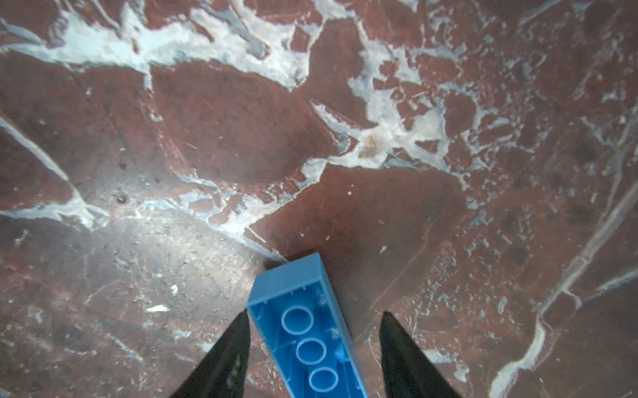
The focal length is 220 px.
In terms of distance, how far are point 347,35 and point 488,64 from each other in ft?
0.199

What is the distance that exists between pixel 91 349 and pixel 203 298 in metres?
0.067

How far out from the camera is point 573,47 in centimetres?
9.4

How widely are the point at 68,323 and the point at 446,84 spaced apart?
21.0cm

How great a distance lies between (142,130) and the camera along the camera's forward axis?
9.4cm

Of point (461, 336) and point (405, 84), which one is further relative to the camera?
point (461, 336)

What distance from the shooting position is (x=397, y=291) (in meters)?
0.118

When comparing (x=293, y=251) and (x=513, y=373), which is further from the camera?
(x=513, y=373)

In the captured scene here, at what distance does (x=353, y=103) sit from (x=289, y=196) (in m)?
0.047

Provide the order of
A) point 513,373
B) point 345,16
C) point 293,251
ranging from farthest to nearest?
point 513,373 → point 293,251 → point 345,16

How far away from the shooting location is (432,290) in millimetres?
119

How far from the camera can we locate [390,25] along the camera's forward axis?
8.9 centimetres

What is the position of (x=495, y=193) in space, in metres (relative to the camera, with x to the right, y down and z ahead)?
(0.087, -0.001, 0.107)

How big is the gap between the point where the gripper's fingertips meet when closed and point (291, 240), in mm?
35

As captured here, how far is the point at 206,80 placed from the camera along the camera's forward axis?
0.296 ft

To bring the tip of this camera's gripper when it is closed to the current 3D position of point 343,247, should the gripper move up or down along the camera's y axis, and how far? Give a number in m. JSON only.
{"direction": "up", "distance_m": 0.027}

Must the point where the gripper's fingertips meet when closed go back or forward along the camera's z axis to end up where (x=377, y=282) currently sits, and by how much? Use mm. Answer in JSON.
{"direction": "forward", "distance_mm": 21}

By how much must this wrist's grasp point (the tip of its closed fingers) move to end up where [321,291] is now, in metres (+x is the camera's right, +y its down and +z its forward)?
(0.003, -0.012, 0.002)

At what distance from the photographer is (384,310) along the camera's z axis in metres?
0.120

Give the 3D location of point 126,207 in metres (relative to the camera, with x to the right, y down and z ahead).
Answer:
(-0.085, 0.005, 0.101)

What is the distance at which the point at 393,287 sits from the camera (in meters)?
0.117

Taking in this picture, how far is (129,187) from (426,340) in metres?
0.168

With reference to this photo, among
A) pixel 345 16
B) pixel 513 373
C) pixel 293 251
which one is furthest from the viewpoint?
pixel 513 373

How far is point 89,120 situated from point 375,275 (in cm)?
14.3

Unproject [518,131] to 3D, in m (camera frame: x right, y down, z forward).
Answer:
(0.093, -0.027, 0.101)

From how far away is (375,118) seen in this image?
9.7 centimetres
